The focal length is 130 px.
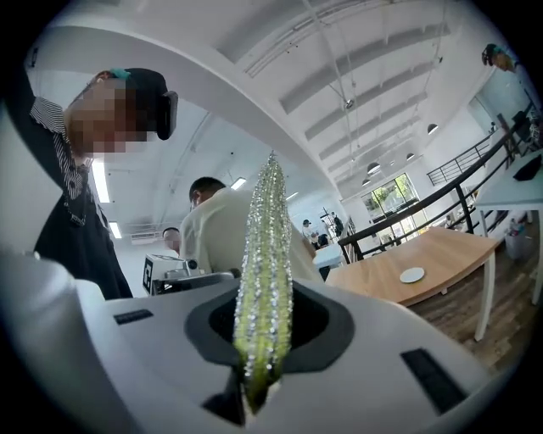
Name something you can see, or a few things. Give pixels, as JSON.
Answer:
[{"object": "round white plate", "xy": [413, 275]}, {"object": "light wooden table", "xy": [441, 249]}]

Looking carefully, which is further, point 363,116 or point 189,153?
point 363,116

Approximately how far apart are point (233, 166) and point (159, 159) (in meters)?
2.029

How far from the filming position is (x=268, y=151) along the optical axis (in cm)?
357.5

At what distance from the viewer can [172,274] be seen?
16.8cm

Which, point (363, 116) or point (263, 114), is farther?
point (363, 116)

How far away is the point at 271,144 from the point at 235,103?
576mm

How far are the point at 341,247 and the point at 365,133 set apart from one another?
16.388ft

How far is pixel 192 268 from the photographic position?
0.683 feet

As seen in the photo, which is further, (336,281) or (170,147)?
(170,147)

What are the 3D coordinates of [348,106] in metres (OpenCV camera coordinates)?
(1.413, -1.988, 1.736)

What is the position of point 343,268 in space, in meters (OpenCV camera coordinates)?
(0.791, 0.609, 1.248)

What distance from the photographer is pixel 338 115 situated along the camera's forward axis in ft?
9.694

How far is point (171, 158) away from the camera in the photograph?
2.183m

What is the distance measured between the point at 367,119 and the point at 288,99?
139.20 inches

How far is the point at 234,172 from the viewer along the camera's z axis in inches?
154.35

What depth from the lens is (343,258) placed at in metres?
1.624

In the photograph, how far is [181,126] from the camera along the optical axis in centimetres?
170.3
